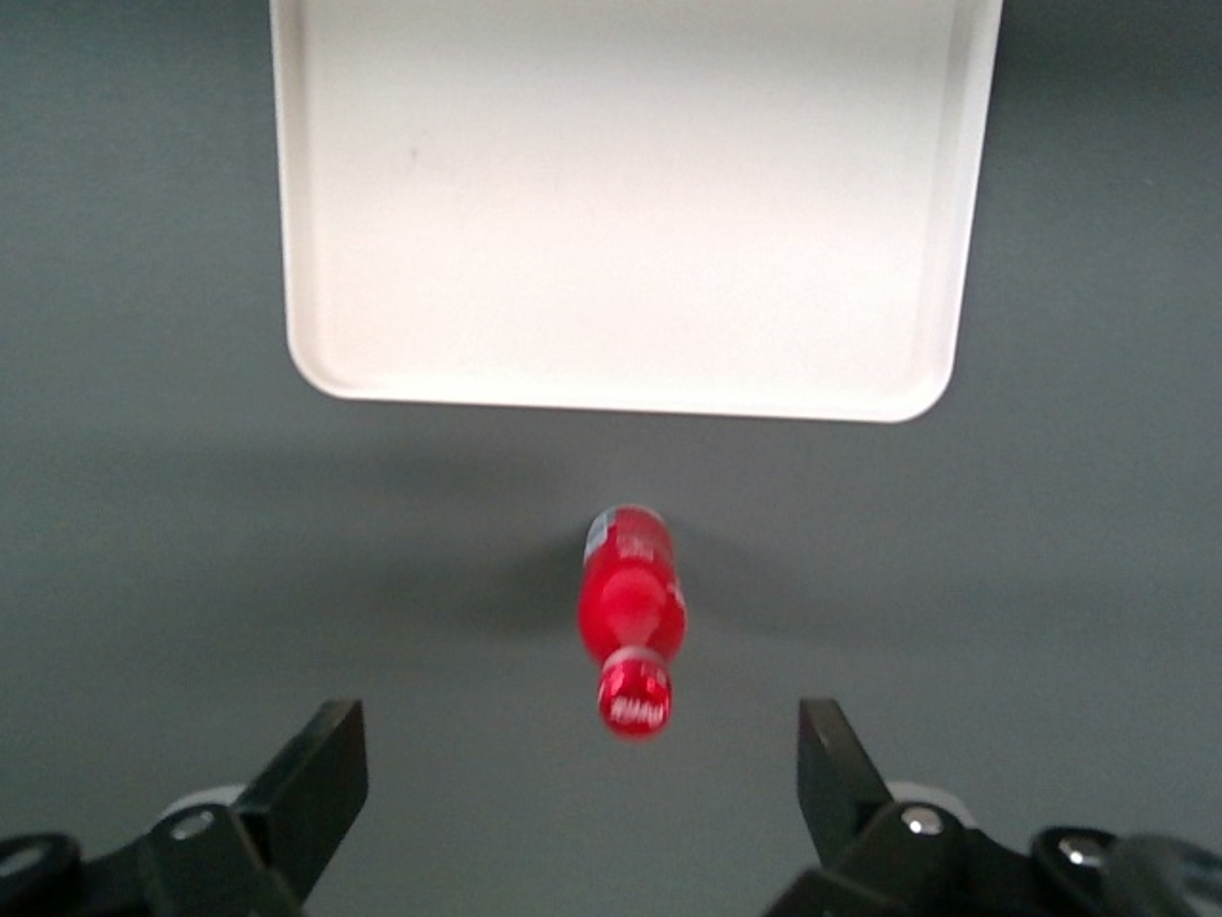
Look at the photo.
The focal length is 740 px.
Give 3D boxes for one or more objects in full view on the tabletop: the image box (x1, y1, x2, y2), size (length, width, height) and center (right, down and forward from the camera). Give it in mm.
1. red bottle: [579, 506, 685, 737], [47, 42, 180], [9, 64, 361] mm

